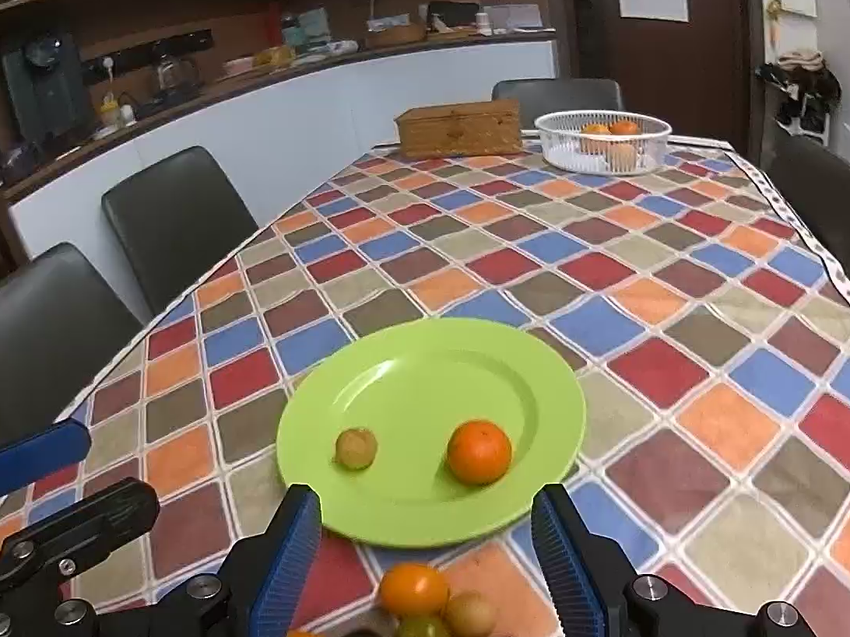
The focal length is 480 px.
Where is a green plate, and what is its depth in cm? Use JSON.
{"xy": [412, 381], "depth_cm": 38.7}
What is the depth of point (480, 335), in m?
0.402
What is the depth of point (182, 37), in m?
1.376
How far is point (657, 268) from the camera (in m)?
0.479
